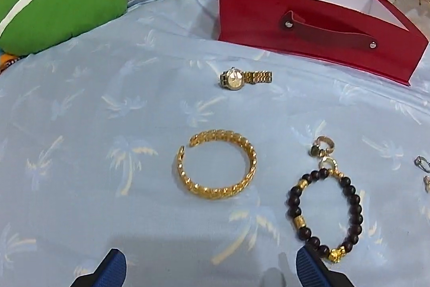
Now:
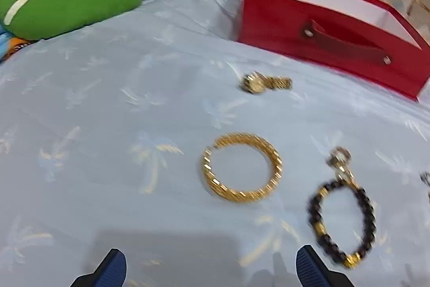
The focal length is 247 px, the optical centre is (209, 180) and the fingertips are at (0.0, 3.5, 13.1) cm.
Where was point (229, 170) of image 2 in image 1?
[203, 168]
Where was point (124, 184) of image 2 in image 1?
[102, 188]
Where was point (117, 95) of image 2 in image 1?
[99, 103]
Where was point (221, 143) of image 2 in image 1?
[196, 141]
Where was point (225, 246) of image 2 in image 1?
[197, 244]
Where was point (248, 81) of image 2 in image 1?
[226, 78]
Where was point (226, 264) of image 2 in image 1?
[198, 262]
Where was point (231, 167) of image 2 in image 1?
[205, 165]
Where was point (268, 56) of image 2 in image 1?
[248, 52]
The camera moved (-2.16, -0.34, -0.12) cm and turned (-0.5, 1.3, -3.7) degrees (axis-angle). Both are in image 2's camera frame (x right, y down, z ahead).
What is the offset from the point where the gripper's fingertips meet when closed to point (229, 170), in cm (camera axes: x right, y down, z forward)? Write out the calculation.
In image 1: (203, 168)
Lens distortion: small
With the camera's turn undone = (203, 168) rotated by (0.5, -1.3, 3.7) degrees = (198, 165)
Shift in x = 198 − 229 = -31 px
Pixels from centre = 198 − 209 = -11 px
Depth = (focal length × move right − pixels from centre × move ahead) / shift = (247 × (-2.16) − (-11) × (-0.12)) / (-31) = (-533.52 − 1.32) / (-31) = -534.84 / (-31) = 17.3 cm
Right of the camera = (x − centre x) × depth / focal length = (229 − 209) × 17.3 / 247 = 1.4 cm
Down from the camera = (y − centre y) × depth / focal length = (170 − 180) × 17.3 / 247 = -0.7 cm
From the fingertips = (right, down, depth) − fingertips = (1.4, -0.7, 17.3) − (0.0, 3.5, 13.1) = (1.4, -4.2, 4.2) cm
Between the fingers? no
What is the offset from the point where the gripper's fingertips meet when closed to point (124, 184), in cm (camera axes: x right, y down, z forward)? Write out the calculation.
In image 1: (102, 188)
Lens distortion: too large to triangulate
Depth ≈ 16.6 cm
Right of the camera ≈ -6.0 cm
Down from the camera ≈ 0.2 cm
From the fingertips = (right, down, depth) − fingertips = (-6.0, 0.2, 16.6) − (0.0, 3.5, 13.1) = (-6.0, -3.3, 3.5) cm
Between the fingers? no
